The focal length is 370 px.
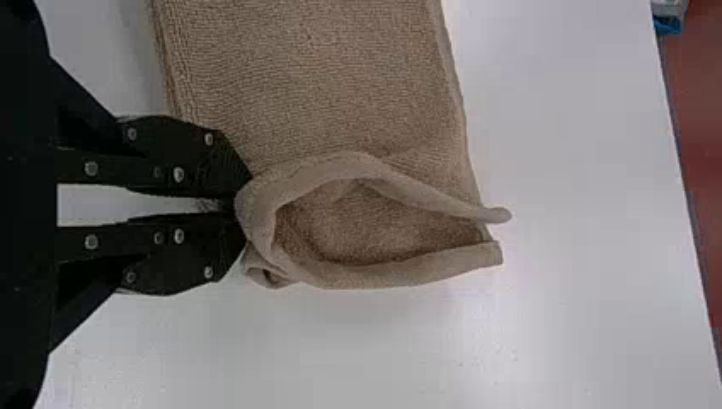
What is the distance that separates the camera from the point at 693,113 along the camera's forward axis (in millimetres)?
1707

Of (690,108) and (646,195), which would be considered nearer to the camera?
(646,195)

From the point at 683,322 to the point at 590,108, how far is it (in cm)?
21.3

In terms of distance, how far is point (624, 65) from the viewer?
33.0 centimetres

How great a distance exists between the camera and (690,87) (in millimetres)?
1720

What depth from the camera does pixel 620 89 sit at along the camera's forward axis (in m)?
0.328

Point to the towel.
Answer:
(324,84)

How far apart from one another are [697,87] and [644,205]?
2010 mm

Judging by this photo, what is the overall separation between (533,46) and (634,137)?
126 millimetres

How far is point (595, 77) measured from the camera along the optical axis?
32.0 centimetres

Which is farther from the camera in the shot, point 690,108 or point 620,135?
point 690,108

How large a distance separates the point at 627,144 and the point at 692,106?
1.925 meters

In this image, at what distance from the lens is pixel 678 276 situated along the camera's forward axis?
33.4 centimetres

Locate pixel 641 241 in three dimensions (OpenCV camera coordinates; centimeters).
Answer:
(24.3, 3.4, 32.5)

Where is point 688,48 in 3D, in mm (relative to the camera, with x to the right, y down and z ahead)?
(1536, -736, 1751)

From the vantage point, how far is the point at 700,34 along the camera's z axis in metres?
1.801

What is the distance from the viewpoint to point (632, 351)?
1.025 feet
